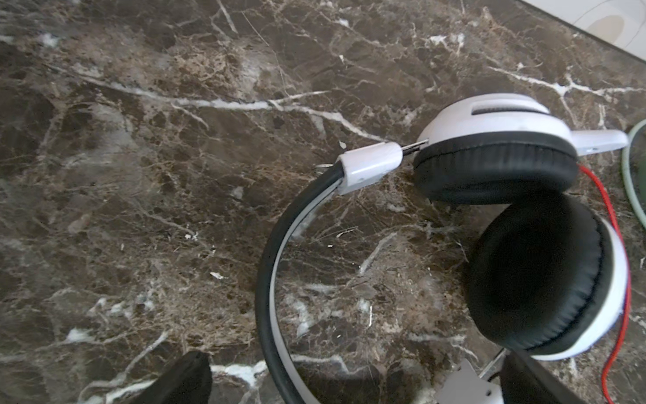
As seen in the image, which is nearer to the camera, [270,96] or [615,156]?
[270,96]

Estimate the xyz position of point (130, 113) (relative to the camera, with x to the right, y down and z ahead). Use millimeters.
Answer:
(-118, -52, 198)

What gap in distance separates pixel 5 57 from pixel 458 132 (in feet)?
0.86

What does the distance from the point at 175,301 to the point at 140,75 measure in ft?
0.45

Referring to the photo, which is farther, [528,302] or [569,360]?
[569,360]

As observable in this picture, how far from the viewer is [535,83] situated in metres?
0.30

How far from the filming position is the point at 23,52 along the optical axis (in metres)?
0.19

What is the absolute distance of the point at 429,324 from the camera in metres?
0.21

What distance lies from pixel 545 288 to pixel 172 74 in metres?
0.26

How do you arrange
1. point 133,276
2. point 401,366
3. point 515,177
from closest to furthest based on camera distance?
1. point 515,177
2. point 133,276
3. point 401,366

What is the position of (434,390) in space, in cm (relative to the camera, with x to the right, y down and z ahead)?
(7.9, 12.4, 20.2)

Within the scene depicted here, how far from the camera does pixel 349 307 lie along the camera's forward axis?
0.661ft

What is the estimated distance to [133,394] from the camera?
0.17m

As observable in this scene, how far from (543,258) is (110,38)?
299 millimetres

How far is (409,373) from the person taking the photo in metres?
0.20

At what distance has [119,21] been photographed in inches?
8.21

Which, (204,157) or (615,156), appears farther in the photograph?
(615,156)

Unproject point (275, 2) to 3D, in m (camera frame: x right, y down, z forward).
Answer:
(-0.036, -0.149, 0.240)

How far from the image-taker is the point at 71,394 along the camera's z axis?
0.16m

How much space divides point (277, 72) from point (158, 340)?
7.10 inches

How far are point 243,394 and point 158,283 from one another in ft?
0.25

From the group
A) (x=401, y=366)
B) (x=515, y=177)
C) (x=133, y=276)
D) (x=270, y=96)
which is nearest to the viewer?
(x=515, y=177)

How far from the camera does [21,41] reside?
0.19m
